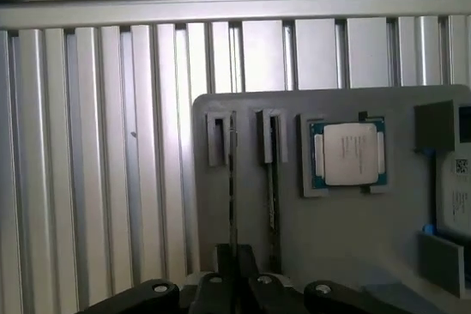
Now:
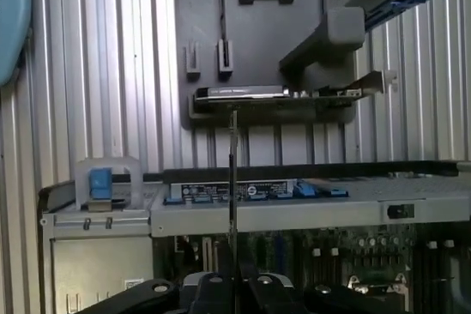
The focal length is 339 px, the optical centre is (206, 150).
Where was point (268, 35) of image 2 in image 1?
[344, 246]
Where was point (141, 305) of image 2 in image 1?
on the gripper
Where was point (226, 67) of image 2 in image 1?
out of view
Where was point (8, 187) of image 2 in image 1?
out of view
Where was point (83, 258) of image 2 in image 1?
out of view
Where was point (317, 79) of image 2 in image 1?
hidden
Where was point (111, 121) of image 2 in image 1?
out of view
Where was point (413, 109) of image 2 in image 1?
out of view
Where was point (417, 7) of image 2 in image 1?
out of view
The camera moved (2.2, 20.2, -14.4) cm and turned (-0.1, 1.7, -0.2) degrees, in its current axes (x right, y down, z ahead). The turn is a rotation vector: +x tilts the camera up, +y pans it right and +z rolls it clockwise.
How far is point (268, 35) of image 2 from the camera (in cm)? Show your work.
Same point in image 1: (344, 246)
Lens distortion: small
Corrected for the turn = (344, 246) rotated by (0.1, -1.7, 0.2) degrees = (332, 245)
Disparity in y = 245 - 35 = 210 px
Pixels from centre = 245 - 150 = 95 px
Depth = (focal length * move down - pixels from centre * move ahead) / disparity = (339 * 20.2 - 95 * (-14.4)) / 210 = (6847.8 - (-1368)) / 210 = 8215.8 / 210 = 39.1 cm
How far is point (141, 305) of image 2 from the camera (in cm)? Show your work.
Same point in image 1: it moves with the camera, so can't triangulate
Depth by eye: about 9.1 cm
